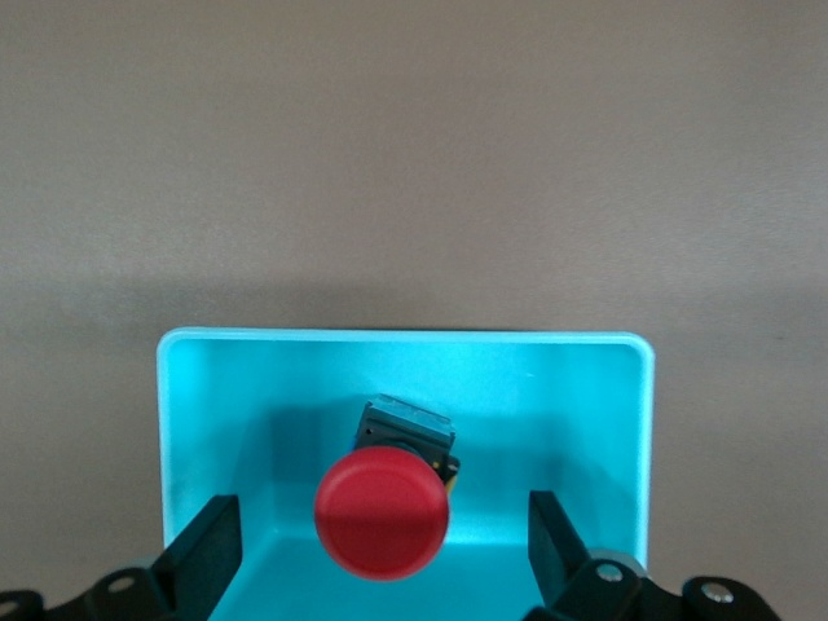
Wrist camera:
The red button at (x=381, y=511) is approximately 1.6 inches in width.
